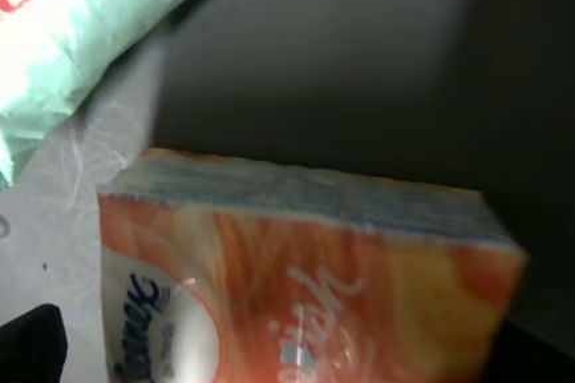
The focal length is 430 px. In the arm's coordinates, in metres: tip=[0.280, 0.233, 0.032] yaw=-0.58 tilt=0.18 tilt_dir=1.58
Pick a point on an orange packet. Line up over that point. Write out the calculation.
Orange packet: at (310, 285)
Going straight down, the gripper lands at: (254, 330)
Offset right in the image ≈ 0.011 m
Offset up in the image ≈ 0.022 m
Image right, in the arm's axes = (cos(yaw), sin(yaw)) = (cos(-0.58), sin(-0.58)) = (0.836, -0.548)
Image up, in the arm's axes = (-sin(yaw), cos(yaw)) = (0.548, 0.836)
Move = offset right * image right + offset up * image up = 0.011 * (0.836, -0.548) + 0.022 * (0.548, 0.836) = (0.021, 0.012) m
Goal = tip + move = (0.280, 0.233) + (0.021, 0.012) = (0.301, 0.245) m
Distance to move = sqrt(0.021^2 + 0.012^2) = 0.024 m
Lined up to begin with (within 0.02 m)? 0.024 >= 0.02, so no
